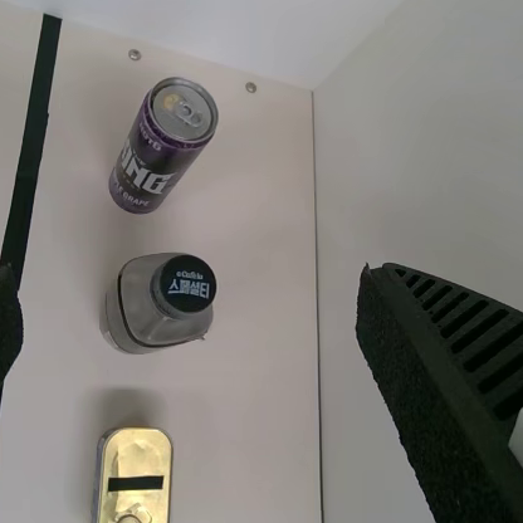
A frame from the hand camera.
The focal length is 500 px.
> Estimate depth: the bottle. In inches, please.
12.4
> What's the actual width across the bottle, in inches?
2.6
